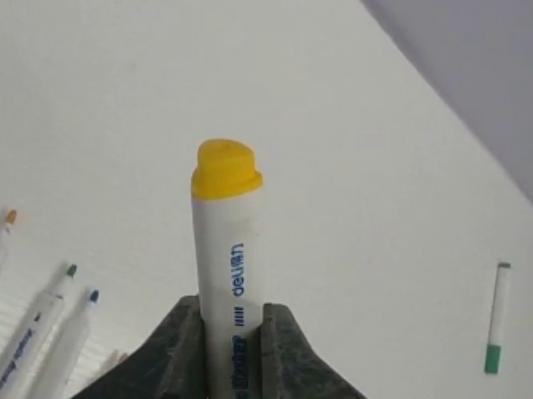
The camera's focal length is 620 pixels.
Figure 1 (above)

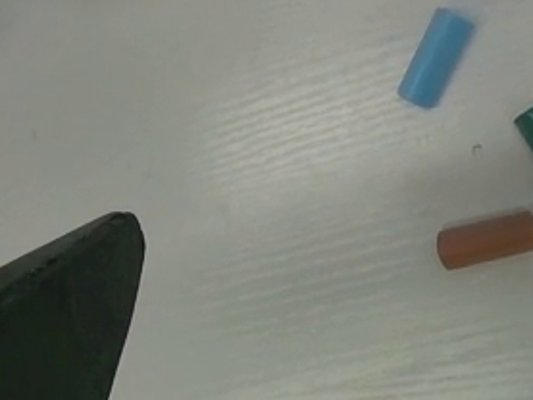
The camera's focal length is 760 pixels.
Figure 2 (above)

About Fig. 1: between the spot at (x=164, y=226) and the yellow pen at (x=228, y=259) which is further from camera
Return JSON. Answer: {"value": "spot at (x=164, y=226)"}
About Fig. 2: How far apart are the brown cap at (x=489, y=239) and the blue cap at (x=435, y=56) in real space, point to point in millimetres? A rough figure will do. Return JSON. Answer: {"value_mm": 58}
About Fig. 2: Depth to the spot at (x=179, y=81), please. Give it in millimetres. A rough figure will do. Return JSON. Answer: {"value_mm": 270}
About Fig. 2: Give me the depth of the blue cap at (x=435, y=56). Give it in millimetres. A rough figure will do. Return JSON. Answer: {"value_mm": 225}
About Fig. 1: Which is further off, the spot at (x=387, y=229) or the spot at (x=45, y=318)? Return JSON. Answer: {"value": "spot at (x=387, y=229)"}
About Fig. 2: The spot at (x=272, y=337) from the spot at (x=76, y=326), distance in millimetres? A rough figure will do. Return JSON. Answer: {"value_mm": 147}
